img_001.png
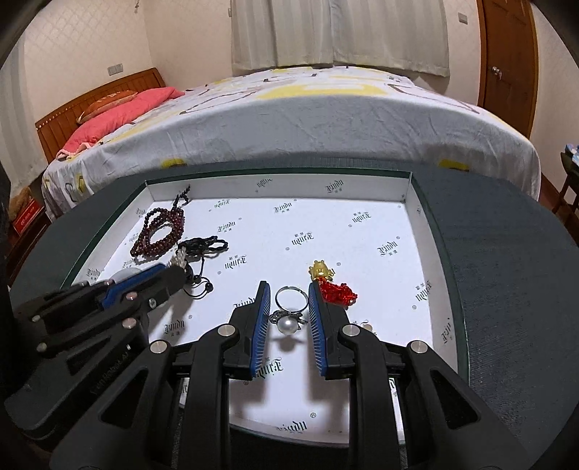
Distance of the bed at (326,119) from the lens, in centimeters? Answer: 33.4 cm
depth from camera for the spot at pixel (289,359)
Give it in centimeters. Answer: 12.1 cm
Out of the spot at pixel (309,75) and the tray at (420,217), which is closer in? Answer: the tray at (420,217)
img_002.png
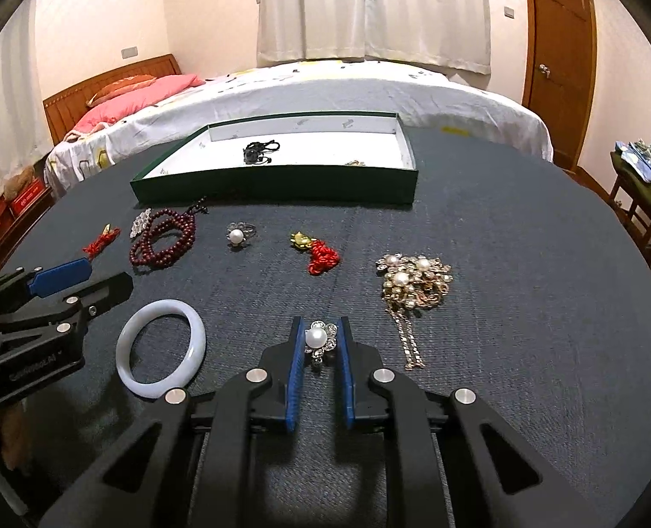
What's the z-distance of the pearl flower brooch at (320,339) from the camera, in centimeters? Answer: 12.4 cm
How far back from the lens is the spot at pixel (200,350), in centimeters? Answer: 13.2 cm
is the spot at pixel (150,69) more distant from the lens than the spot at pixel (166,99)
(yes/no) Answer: yes
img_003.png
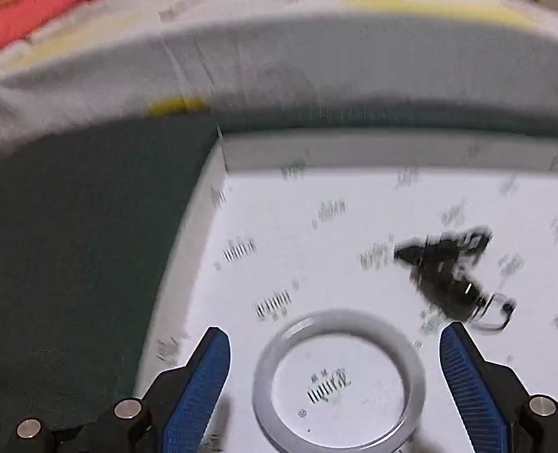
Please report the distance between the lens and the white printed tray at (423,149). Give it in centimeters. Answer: 23.5 cm
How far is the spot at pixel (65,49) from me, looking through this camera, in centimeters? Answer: 45.6 cm
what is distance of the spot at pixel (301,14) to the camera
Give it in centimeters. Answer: 36.4 cm
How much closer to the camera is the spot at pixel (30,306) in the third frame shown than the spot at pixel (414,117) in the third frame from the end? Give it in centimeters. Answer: 9.1 cm
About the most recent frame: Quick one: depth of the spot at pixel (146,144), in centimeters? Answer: 34.3 cm
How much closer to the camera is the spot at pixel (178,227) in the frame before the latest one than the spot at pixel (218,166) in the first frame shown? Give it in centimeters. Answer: 16.2 cm
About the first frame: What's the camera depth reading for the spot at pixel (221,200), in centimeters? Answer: 25.0 cm
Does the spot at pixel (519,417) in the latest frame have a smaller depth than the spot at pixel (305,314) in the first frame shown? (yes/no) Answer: yes
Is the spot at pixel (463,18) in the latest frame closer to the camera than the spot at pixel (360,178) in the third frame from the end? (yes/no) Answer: no
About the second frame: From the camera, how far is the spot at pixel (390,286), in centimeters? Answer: 15.7 cm
